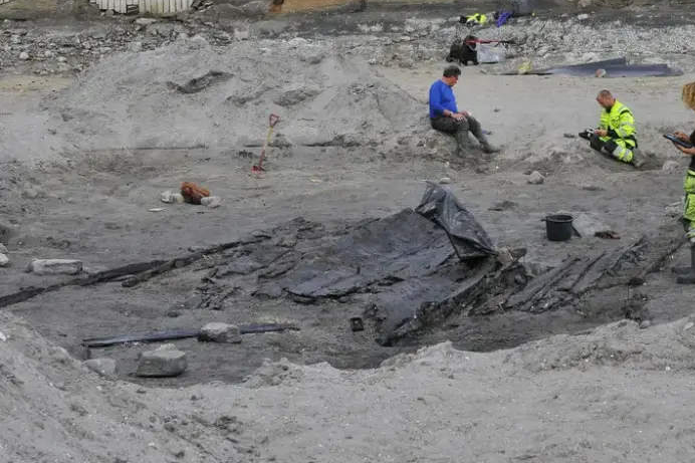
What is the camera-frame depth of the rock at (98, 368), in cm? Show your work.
Edges: (84, 363), (116, 366)
True size across the view: about 20.2 cm
Apparent size = sqrt((116 - 84)^2 + (366 - 363)^2) = 32 px
Focal length: about 1310 px
Distance = focal length * true size / apparent size = 1310 * 20.2 / 32 = 826.9 cm
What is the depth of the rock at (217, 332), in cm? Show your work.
Edges: (198, 333), (241, 333)
True size across the view: about 30.4 cm
Apparent size = 241 - 198 = 43 px
Distance = focal length * true size / apparent size = 1310 * 30.4 / 43 = 926.1 cm
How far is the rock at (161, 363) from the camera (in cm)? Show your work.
Edges: (136, 363), (187, 361)
True size across the view: about 32.8 cm
Apparent size = sqrt((187 - 136)^2 + (363 - 361)^2) = 51 px
Distance = focal length * true size / apparent size = 1310 * 32.8 / 51 = 842.5 cm
